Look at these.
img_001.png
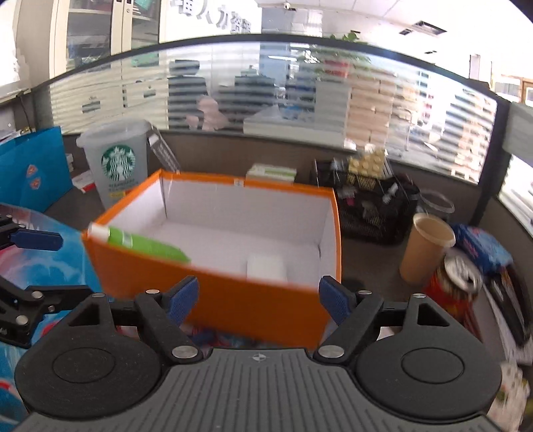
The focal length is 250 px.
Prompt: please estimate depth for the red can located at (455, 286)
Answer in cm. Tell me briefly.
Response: Roughly 18.5 cm.

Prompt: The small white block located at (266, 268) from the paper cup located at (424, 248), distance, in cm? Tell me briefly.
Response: Roughly 23.0 cm.

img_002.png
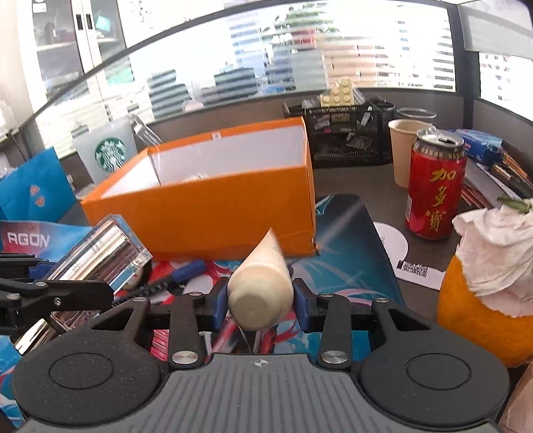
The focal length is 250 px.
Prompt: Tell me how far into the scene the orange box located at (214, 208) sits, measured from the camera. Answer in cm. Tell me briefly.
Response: Roughly 24.2 cm.

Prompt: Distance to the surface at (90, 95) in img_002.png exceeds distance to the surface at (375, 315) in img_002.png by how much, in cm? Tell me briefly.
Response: 46.3 cm farther.

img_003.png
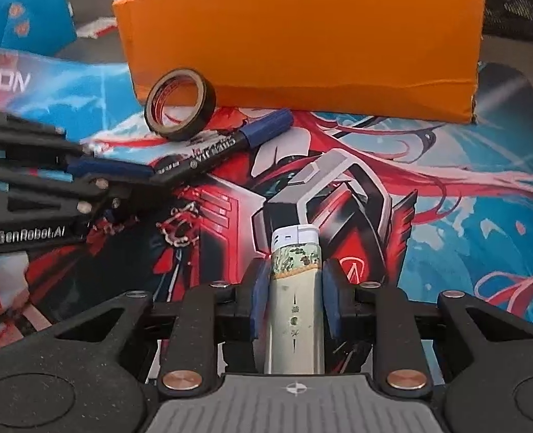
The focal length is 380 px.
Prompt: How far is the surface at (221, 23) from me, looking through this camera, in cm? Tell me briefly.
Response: Around 24.7 cm.

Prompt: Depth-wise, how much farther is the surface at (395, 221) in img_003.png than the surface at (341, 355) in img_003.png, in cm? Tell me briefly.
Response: The surface at (395, 221) in img_003.png is 5.1 cm farther back.

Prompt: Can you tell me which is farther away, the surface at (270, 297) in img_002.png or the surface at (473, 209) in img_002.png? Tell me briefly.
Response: I'd go with the surface at (473, 209) in img_002.png.

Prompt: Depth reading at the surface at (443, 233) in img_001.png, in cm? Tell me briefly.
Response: Maybe 30.5 cm.

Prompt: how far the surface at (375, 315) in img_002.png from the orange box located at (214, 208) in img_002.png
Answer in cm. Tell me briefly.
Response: 18.9 cm

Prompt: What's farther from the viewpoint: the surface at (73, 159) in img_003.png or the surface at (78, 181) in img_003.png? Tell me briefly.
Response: The farther one is the surface at (73, 159) in img_003.png.

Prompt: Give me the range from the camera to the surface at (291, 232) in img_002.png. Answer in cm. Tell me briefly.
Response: It's about 25.0 cm away.

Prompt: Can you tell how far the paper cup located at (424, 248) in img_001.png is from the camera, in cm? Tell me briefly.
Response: Close to 29.4 cm.

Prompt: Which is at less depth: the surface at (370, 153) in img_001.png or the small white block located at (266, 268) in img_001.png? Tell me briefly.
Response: The small white block located at (266, 268) in img_001.png is nearer.

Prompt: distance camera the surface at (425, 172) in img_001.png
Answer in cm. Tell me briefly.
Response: I'd estimate 42.3 cm.

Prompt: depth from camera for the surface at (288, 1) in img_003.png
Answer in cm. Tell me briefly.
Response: About 21.8 cm.

